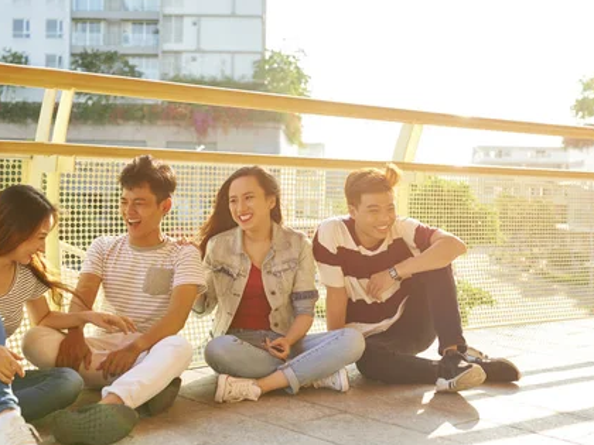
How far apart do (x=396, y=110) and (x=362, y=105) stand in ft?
0.69

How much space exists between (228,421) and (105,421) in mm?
540

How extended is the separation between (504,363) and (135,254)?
160 cm

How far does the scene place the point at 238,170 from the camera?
386 centimetres

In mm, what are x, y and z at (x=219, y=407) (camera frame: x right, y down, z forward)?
(-285, 685, 3433)

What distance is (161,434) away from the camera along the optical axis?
3.02 metres

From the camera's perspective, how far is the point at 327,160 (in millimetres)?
4547

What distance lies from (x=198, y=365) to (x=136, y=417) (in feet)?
3.99

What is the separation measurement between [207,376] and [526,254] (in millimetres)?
2315

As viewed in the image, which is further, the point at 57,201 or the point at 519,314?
the point at 519,314

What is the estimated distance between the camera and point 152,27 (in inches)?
2153

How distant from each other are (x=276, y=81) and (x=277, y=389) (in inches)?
1703

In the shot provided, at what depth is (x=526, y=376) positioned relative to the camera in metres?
4.12

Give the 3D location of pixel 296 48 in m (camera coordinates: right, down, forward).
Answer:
(-0.04, -8.51, 45.40)

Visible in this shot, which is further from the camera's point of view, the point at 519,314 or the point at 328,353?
the point at 519,314

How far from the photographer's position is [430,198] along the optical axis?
16.4ft

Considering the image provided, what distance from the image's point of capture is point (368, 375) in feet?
13.0

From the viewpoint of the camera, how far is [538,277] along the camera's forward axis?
5.55m

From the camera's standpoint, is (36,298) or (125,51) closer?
(36,298)

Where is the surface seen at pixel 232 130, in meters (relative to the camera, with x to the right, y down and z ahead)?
(-3.08, -4.40, 44.31)

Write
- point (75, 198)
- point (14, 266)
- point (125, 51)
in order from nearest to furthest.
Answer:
1. point (14, 266)
2. point (75, 198)
3. point (125, 51)

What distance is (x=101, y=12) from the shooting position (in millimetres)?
54652

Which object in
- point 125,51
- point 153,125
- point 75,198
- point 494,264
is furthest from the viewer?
point 125,51
